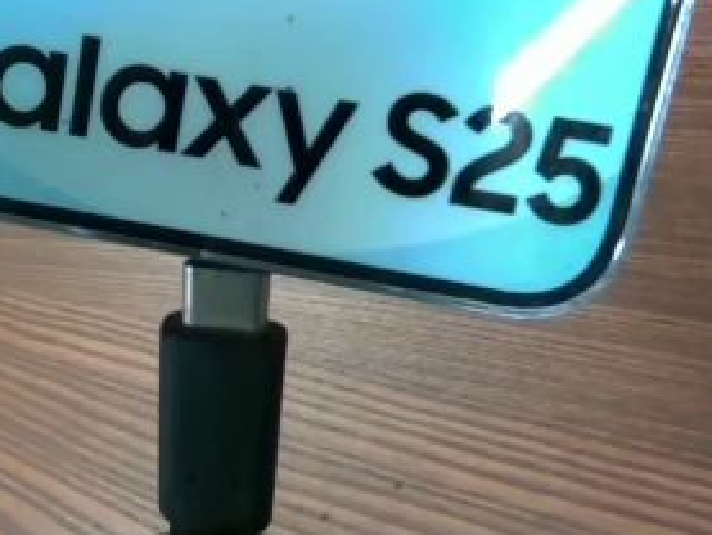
quick q: the point at (173,222) under 4 cm from the cam?
Answer:
no
Judging by depth only, is the point at (379,191) nearer to the viewer than the point at (677,325)?
Answer:
yes
Give the depth of the point at (80,201) relative to the camera. Roughly is fine.
Answer:
The point at (80,201) sits about 7 cm away.
Checking: how far is the point at (147,451) from my camera right now? Roughly is fine.
Answer:
Looks like 38 cm.
closer to camera: the point at (150,489) or the point at (517,150)?
Answer:
The point at (517,150) sits closer.
If I drew a straight line from the point at (379,191) to the point at (150,489), how long would it be? Roughly is fine.
Answer:
It comes to 34 cm.
